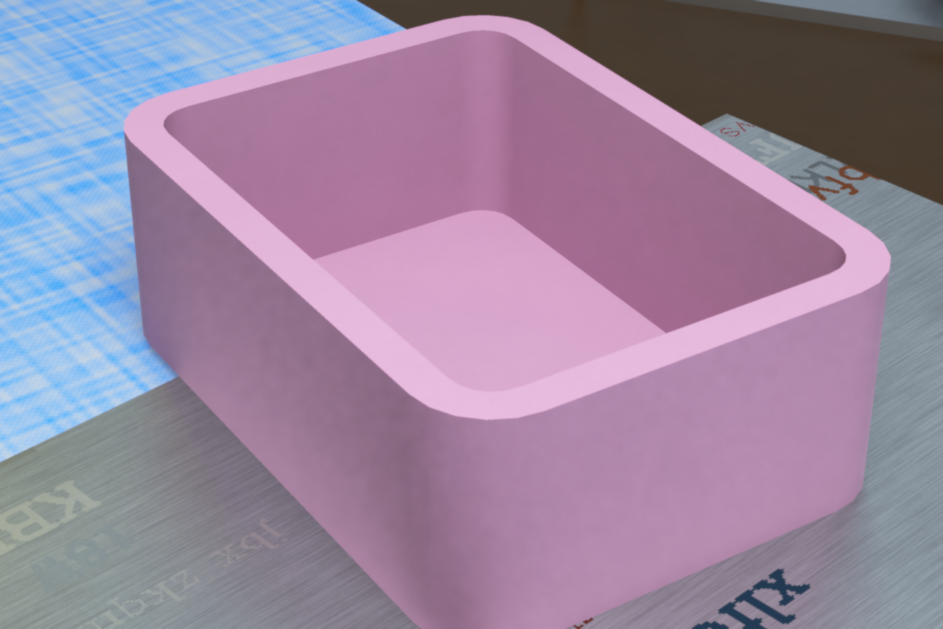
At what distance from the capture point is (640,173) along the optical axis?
43.7 cm

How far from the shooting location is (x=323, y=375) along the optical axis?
0.374 meters

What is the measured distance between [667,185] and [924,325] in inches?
2.71

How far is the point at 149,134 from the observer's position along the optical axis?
424 mm

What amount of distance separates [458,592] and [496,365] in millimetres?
84

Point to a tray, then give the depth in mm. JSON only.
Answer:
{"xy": [502, 286], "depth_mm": 462}

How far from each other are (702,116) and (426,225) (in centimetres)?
151.4

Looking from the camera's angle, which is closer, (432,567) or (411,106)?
(432,567)

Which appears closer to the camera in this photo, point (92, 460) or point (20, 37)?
point (92, 460)

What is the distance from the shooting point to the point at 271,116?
44.8cm

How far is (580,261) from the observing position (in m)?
0.467

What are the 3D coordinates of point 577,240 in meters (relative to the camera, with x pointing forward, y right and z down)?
(0.466, 0.023, -0.016)

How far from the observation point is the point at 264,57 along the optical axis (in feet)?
1.879

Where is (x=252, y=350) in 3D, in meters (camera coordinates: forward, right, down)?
(0.399, -0.041, 0.007)

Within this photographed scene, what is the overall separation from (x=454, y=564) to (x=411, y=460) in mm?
20

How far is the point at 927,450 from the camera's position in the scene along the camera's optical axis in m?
0.416

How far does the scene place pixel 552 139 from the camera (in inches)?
18.19

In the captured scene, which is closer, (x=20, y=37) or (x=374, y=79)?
(x=374, y=79)
